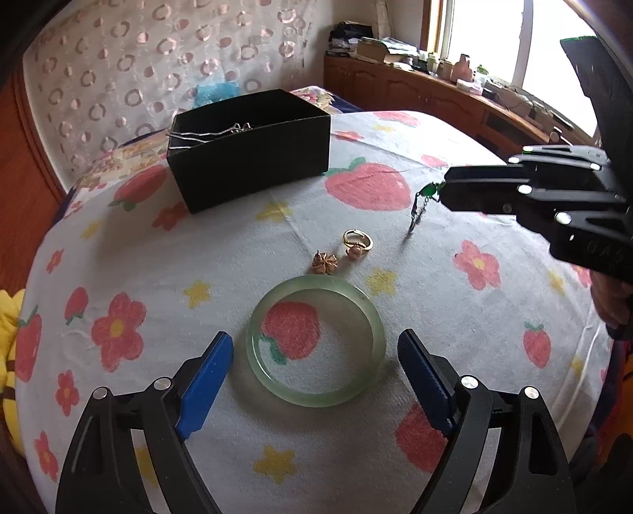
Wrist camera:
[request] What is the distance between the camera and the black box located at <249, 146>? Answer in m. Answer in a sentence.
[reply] The camera is separated from the black box located at <249, 146> by 0.157 m.
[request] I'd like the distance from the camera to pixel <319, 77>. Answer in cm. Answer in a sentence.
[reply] The depth of pixel <319, 77> is 171.2 cm.
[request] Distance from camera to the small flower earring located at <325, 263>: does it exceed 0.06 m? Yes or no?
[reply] Yes.
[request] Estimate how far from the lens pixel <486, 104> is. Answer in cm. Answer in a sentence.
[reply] The camera sees pixel <486, 104> at a depth of 78.3 cm.
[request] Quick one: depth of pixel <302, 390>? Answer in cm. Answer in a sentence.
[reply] The distance from the camera to pixel <302, 390> is 10.8 cm.
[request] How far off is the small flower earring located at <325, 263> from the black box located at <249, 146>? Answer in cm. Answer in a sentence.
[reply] From the black box located at <249, 146> to the small flower earring located at <325, 263> it is 10.2 cm.
